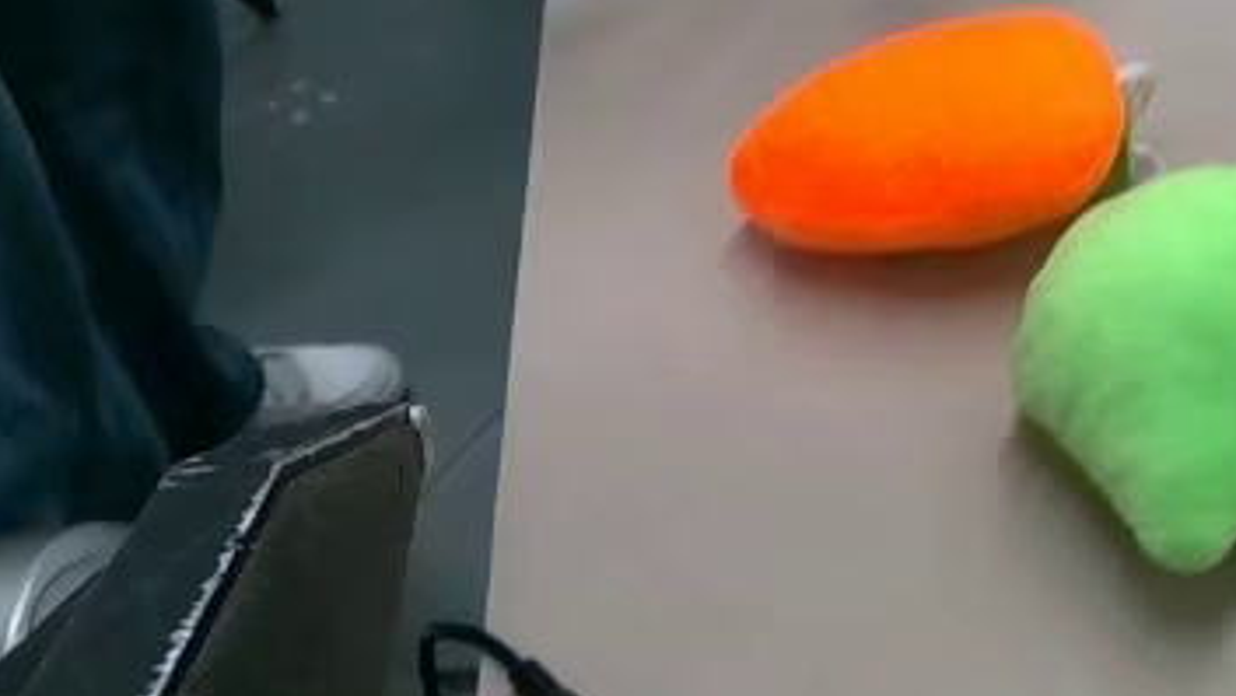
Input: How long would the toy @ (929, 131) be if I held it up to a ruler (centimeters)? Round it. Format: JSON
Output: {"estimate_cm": 9}
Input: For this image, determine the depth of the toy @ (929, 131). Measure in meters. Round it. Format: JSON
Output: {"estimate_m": 0.31}
